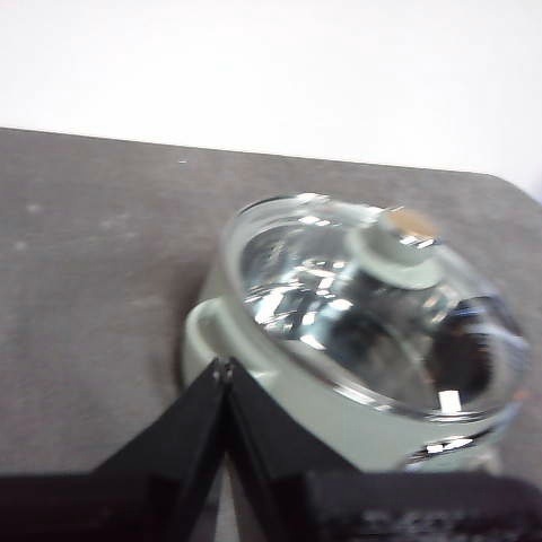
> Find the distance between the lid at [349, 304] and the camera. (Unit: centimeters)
49.4 centimeters
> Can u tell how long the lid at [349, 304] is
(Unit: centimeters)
22.7 centimeters
